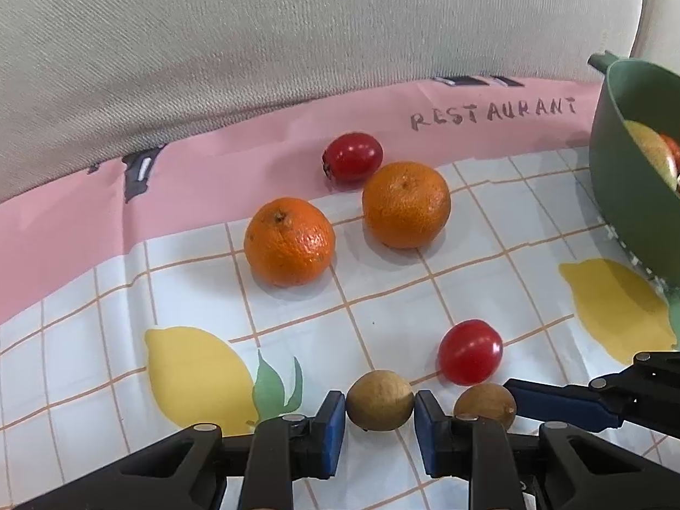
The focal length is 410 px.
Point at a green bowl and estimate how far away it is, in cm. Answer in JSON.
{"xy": [655, 245], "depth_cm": 20.9}
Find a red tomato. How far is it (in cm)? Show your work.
Location: (471, 351)
Edge pixels: (447, 380), (492, 327)
Apparent size = √((492 − 447)² + (380 − 327)²) = 70 px
Actual size ≈ 3.3 cm
Depth = focal length × actual size / apparent size = 410 × 3.3 / 70 = 19.3 cm
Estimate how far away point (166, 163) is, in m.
0.234
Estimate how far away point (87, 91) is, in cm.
20.9
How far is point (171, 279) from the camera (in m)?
0.194
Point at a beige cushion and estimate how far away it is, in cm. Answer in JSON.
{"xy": [273, 38], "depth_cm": 24.6}
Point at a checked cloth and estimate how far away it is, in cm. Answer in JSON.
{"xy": [108, 332], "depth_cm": 18.1}
